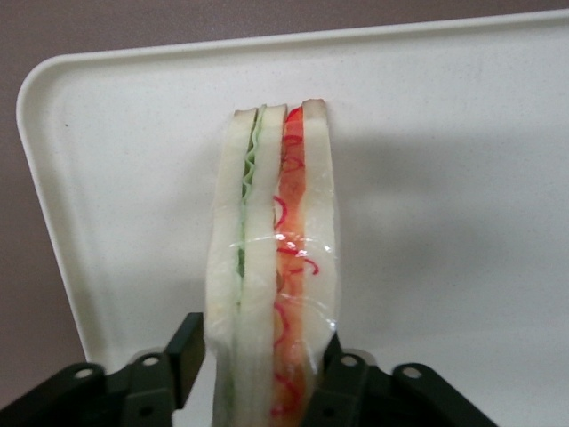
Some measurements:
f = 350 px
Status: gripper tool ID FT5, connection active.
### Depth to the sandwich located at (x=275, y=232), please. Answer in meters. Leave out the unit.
0.131

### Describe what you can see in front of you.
A sandwich in clear plastic wrap is between my two black gripper fingers, with green and red-orange fillings showing between slices of white bread. Behind it is a white tray with rounded corners, resting on a brownish surface.

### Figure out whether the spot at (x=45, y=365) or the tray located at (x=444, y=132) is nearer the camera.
tray located at (x=444, y=132)

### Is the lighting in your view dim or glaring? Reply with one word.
Dim

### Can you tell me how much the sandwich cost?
I can't tell the sandwich's price from this image.

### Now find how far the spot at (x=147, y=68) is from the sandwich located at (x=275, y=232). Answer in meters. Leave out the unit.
0.114

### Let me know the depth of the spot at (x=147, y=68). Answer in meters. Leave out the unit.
0.175

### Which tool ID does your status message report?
The status message reports tool ID FT5.

